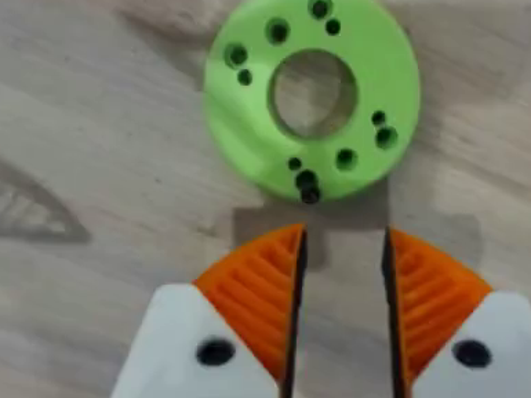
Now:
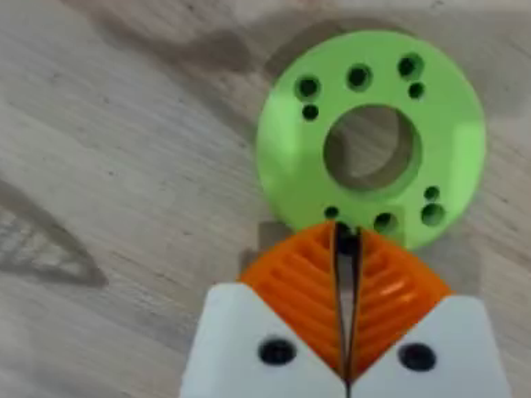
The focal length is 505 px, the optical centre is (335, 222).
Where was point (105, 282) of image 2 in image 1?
[90, 237]
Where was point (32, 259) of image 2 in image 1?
[19, 221]
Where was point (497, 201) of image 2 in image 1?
[448, 116]
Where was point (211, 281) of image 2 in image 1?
[188, 224]
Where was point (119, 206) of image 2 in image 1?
[92, 161]
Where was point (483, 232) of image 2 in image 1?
[439, 149]
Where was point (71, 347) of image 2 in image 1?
[66, 302]
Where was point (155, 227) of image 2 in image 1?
[128, 177]
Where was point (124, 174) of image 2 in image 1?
[93, 130]
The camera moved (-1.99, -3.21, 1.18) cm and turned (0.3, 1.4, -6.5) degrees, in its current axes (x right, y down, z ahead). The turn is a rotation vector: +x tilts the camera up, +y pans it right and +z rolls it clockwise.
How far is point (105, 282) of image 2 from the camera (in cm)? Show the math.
Same point in image 1: (90, 237)
Lens distortion: small
Corrected for the turn = (90, 237) rotated by (-0.3, -1.4, 6.5) degrees = (74, 211)
Parallax in y = 211 - 282 = -71 px
Pixels from centre = 211 - 222 = -11 px
Depth = (focal length * move down - pixels from centre * move ahead) / parallax = (505 * (-3.21) - (-11) * 1.18) / (-71) = (-1621.05 - (-12.98)) / (-71) = -1608.07 / (-71) = 22.6 cm
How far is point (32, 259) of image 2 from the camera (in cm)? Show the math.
Same point in image 1: (19, 221)
Lens distortion: small
Corrected for the turn = (19, 221) rotated by (-0.3, -1.4, 6.5) degrees = (4, 187)
Parallax in y = 187 - 259 = -72 px
Pixels from centre = 187 - 222 = -35 px
Depth = (focal length * move down - pixels from centre * move ahead) / parallax = (505 * (-3.21) - (-35) * 1.18) / (-72) = (-1621.05 - (-41.3)) / (-72) = -1579.75 / (-72) = 21.9 cm
